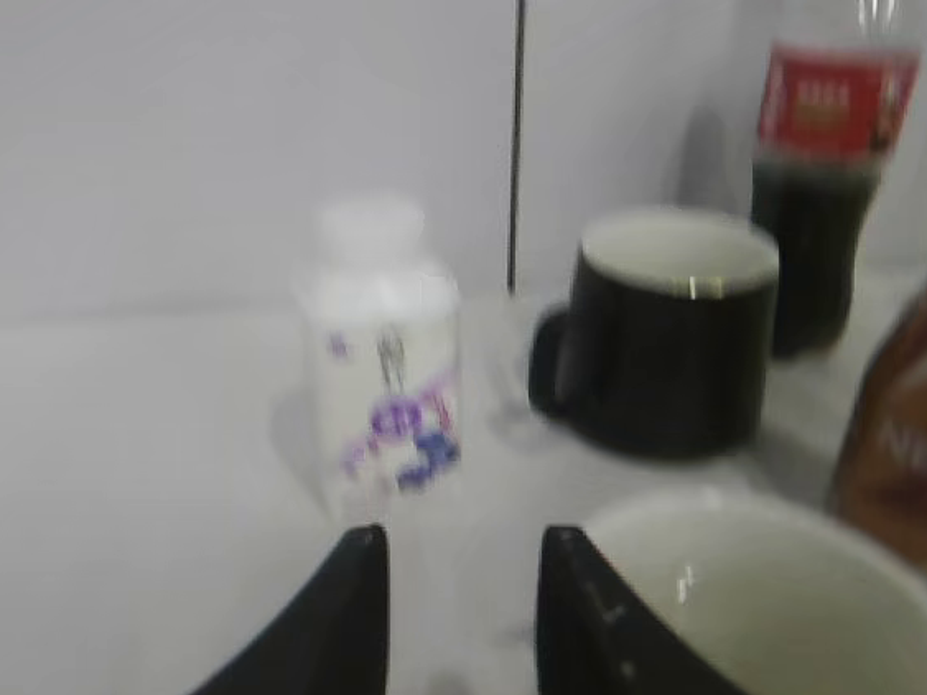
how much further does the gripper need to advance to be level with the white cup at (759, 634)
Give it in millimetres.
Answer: 66 millimetres
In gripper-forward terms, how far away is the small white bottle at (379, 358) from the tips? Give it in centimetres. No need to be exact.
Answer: 16 centimetres
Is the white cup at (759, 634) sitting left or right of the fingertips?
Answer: Right
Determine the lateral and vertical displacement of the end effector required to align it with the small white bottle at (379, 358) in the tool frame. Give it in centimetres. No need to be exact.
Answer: Left by 3 centimetres; down by 2 centimetres
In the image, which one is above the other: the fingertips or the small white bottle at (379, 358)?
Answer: The small white bottle at (379, 358)
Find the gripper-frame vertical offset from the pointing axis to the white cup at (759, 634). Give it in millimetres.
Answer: Down by 58 millimetres
